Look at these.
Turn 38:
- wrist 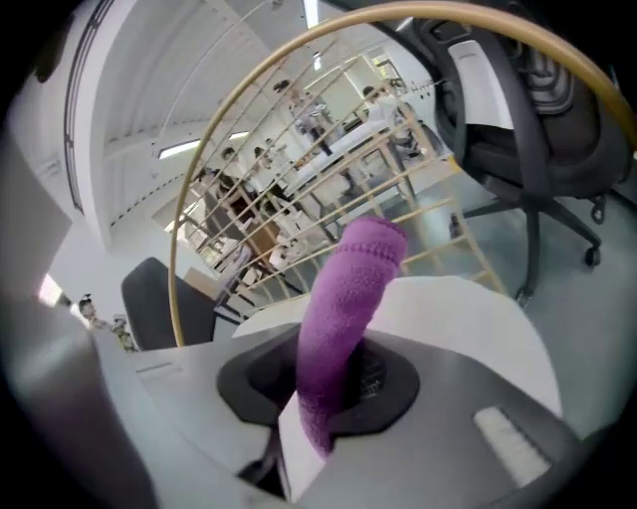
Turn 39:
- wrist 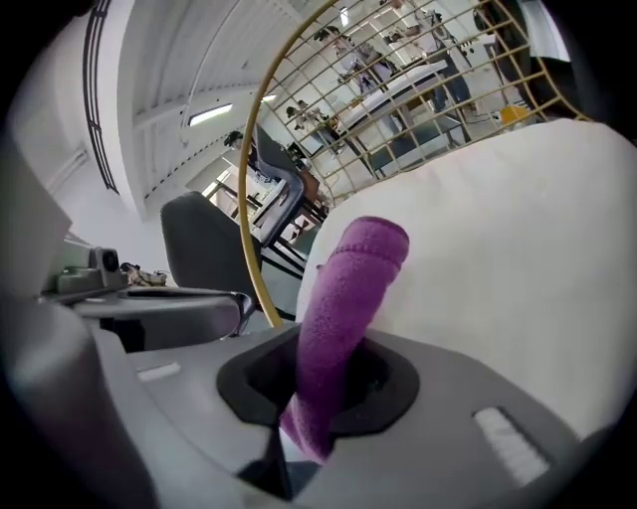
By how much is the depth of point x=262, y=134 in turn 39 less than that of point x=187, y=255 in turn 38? 228.3 centimetres
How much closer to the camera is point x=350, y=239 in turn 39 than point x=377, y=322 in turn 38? 5.8 centimetres
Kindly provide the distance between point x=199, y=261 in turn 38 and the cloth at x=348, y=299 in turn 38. 413.7 centimetres
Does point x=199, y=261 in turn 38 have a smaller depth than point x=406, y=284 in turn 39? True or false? False
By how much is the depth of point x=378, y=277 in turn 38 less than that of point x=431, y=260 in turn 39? 4.2 centimetres
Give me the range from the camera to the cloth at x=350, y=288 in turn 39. 6.8 centimetres
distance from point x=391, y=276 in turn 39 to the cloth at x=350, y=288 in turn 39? 2.5 centimetres
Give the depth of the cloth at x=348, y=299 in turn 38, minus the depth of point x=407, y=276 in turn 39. -5.3 centimetres
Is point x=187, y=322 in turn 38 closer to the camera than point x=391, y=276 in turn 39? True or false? False
